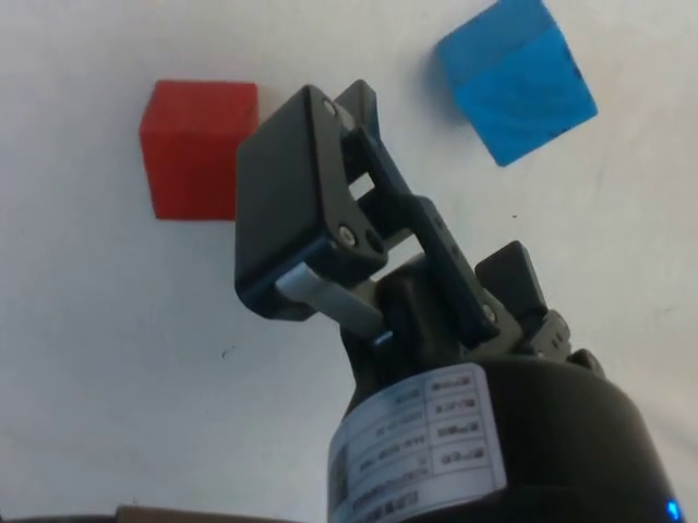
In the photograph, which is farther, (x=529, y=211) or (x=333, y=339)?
(x=333, y=339)

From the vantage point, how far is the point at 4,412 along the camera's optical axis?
1.626 feet

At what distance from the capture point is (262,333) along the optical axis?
1.480ft

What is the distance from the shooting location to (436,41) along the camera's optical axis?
32.3 cm

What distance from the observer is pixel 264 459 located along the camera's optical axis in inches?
21.54

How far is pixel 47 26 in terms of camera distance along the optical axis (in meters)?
0.311

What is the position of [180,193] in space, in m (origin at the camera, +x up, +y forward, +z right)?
(0.038, 0.313, -0.080)

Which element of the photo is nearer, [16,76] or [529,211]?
[16,76]

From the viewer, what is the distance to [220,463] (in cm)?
54.9

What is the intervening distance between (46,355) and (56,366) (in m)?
0.012

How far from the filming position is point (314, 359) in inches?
18.48

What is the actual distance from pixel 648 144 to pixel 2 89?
1.105 feet

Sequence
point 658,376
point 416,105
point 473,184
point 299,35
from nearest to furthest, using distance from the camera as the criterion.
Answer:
point 299,35 → point 416,105 → point 473,184 → point 658,376

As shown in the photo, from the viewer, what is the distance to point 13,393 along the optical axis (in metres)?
0.482

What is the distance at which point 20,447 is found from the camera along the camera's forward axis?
0.525 meters

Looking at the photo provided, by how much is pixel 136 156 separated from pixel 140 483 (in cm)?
32.4

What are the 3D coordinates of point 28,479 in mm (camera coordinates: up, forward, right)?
(-172, 556, -268)

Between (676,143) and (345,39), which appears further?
(676,143)

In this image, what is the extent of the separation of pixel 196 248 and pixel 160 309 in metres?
0.059

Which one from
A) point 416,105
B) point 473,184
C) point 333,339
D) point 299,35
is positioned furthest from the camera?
point 333,339

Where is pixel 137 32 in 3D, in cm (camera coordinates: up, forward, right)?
(11.3, 31.4, -10.0)

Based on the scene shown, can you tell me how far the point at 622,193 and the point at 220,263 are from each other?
24.1 centimetres

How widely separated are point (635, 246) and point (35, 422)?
17.43 inches
